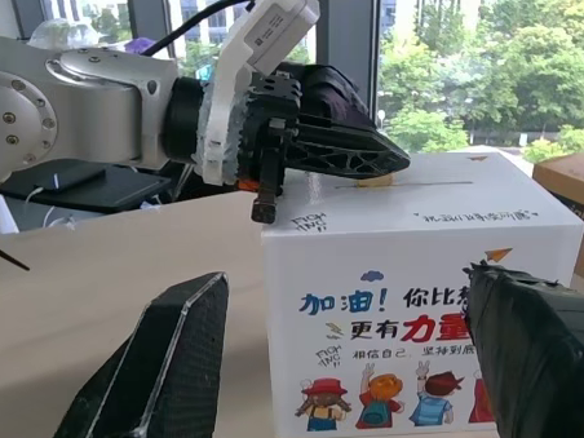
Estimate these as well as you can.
### i need the depth for point (481, 324)
[m] Digits only.
0.094

### How far away from the viewer does point (187, 335) sit? [m] Digits only.
0.076

### Depth ordering question: point (439, 247) in front of point (526, 175) relative to the camera? Write 1 for yes and 0 for no.
1

### I want to know how far point (203, 107) is from the camera. [m] Digits only.
0.272

### Give me the depth of point (483, 328). [m] Digits only.
0.092

